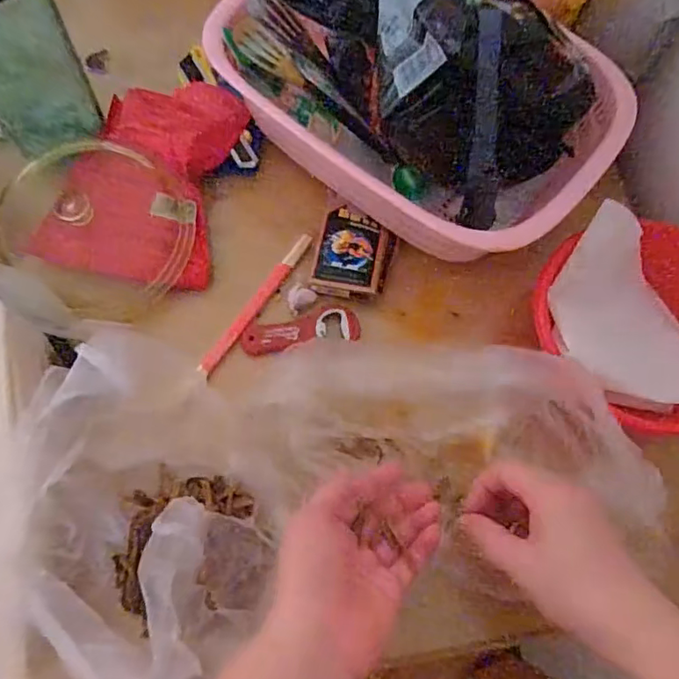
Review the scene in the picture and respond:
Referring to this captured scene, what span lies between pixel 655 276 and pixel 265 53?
15.90 inches

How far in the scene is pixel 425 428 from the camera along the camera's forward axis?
1.387 feet

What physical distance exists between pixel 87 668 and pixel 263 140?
43.2 cm

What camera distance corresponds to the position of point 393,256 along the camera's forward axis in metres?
0.48

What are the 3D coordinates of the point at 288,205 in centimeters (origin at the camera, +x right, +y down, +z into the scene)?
(-4.9, -13.0, 53.3)

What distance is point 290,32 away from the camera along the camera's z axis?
456 millimetres

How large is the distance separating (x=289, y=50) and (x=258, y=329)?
23.7 centimetres

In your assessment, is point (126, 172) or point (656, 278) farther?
point (656, 278)

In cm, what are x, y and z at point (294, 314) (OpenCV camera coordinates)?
(-3.8, -2.2, 47.1)

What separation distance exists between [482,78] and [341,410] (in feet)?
0.94

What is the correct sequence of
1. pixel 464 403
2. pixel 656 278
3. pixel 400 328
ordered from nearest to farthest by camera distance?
pixel 464 403
pixel 400 328
pixel 656 278

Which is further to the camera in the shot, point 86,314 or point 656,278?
point 656,278

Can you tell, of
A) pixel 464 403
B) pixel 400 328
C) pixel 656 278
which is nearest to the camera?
pixel 464 403

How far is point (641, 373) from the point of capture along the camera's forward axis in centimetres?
43.7

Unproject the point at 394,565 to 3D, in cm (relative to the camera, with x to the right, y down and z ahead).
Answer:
(3.7, 14.9, 36.2)

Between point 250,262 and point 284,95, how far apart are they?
151mm

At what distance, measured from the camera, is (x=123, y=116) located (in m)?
0.49

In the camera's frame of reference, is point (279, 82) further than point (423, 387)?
Yes

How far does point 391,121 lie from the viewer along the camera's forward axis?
1.569 feet

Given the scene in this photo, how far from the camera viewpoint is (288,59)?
1.543ft

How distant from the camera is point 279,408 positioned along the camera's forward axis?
0.43 meters

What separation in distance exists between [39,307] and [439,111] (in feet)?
1.18

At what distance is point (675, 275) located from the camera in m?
0.49
